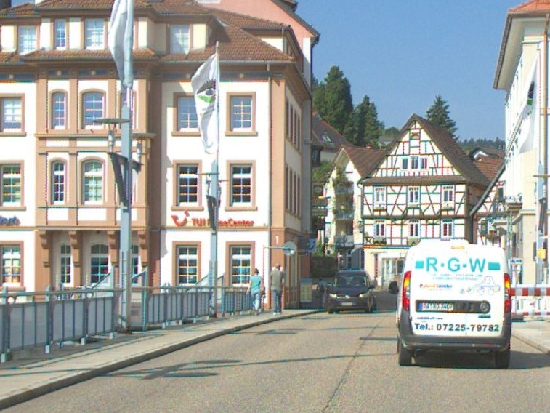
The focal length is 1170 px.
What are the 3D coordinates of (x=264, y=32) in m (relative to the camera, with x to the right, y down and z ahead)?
(-0.45, -7.91, 56.97)

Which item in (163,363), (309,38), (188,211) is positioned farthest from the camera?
(309,38)

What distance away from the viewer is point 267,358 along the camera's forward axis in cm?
1977

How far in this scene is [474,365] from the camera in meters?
18.4

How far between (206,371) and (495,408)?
595 cm

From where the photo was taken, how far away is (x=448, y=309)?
57.7 feet

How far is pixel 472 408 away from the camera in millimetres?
12511

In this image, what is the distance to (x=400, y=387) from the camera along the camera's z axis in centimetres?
1480

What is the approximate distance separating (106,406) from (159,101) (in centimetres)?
4183

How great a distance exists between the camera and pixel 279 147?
53.3m

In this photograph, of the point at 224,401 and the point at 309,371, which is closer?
the point at 224,401

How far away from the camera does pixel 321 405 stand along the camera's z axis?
12827 mm

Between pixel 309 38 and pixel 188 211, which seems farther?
pixel 309 38

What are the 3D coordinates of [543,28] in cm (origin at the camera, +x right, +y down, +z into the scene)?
(985, -624, 4269)

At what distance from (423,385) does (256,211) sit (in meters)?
38.4

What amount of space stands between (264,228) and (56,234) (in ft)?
31.3

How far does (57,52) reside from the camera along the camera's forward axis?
5457cm

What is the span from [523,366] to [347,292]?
30908mm

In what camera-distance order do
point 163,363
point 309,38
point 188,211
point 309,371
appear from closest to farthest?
point 309,371 < point 163,363 < point 188,211 < point 309,38

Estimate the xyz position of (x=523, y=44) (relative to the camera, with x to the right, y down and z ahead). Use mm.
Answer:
(9137, -5688, 42773)

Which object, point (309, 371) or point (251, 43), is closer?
point (309, 371)

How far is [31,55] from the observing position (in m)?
54.0

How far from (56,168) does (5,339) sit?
36.4m
